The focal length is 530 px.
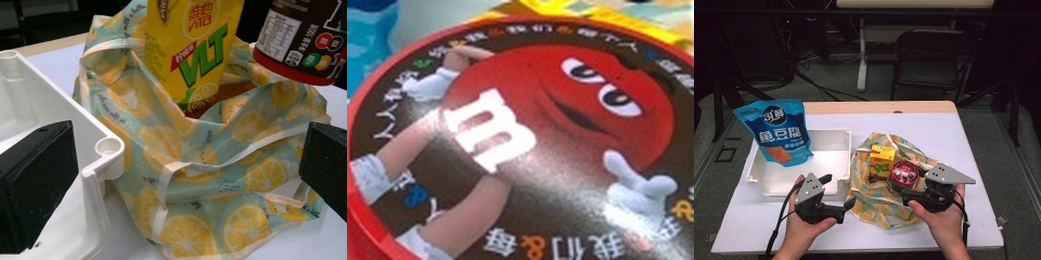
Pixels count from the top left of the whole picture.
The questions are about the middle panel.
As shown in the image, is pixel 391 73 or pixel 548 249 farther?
pixel 391 73

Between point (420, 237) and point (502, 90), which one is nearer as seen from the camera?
point (420, 237)

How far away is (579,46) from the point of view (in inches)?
3.75

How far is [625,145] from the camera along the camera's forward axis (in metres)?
0.078

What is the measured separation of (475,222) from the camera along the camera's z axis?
0.067 meters

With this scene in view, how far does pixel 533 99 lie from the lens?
0.278 ft

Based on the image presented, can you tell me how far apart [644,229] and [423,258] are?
28 mm

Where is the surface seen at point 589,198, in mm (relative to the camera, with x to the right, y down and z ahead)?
(9, 9, 71)

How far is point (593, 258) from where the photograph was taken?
0.064 m

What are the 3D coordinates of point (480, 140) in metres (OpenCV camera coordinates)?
(-0.006, 0.002, 0.077)

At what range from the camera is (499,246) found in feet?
0.212

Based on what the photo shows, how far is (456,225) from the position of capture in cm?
6.7

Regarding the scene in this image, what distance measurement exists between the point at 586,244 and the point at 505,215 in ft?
0.036

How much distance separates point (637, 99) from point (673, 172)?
0.016 metres

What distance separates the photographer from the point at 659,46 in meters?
0.097
